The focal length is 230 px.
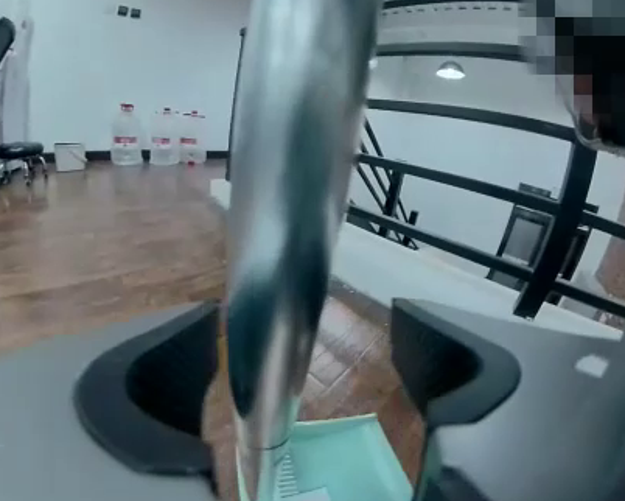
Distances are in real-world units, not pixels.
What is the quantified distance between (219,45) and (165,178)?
1451 mm

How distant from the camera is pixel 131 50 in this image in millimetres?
1112

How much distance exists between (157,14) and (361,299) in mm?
2470

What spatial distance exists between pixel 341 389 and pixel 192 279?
452 millimetres

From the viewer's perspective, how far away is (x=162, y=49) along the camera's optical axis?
1267mm

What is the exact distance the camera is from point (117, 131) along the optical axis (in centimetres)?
127.9

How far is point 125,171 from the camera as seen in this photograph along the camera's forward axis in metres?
1.269

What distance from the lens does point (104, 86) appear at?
113.1cm

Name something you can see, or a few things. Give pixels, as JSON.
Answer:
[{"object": "pole", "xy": [291, 111]}]

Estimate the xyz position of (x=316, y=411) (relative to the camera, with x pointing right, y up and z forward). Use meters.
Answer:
(0.009, -0.297, 0.407)

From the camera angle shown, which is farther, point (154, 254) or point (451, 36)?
point (451, 36)

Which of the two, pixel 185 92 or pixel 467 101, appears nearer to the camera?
pixel 185 92

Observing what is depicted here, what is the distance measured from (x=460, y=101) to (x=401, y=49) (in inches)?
161.94

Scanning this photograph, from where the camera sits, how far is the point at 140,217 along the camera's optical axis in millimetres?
817

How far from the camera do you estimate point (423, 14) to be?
2314mm

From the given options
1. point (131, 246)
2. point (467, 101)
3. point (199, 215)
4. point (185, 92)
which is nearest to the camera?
point (131, 246)

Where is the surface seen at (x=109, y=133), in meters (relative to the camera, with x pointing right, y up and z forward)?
(-1.644, 0.863, 1.351)

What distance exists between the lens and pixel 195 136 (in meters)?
1.757
